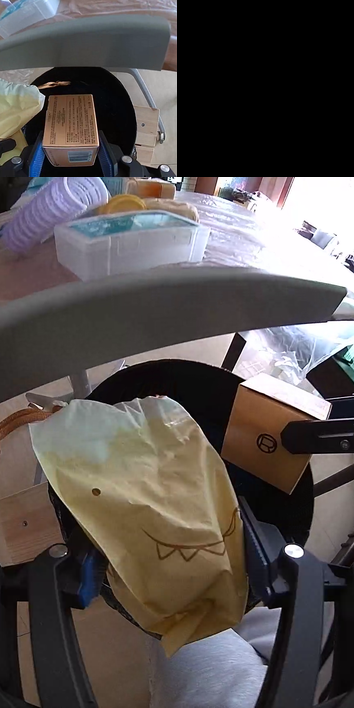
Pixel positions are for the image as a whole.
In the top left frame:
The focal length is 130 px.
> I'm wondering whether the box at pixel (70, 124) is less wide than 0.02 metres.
No
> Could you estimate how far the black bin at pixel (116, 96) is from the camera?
Roughly 0.186 metres
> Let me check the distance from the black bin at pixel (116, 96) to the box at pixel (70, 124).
Roughly 0.107 metres
